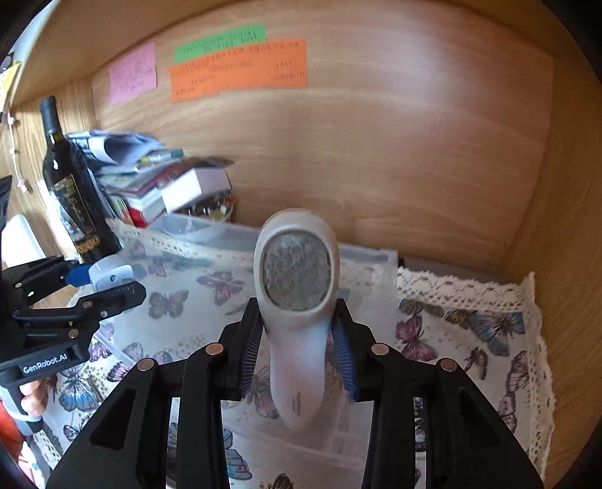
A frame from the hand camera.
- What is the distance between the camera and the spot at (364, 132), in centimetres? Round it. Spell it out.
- Twenty-three centimetres.
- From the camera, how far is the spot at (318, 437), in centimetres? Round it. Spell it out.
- Thirteen centimetres.
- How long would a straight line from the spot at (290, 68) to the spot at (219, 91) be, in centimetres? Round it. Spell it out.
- Ten centimetres.
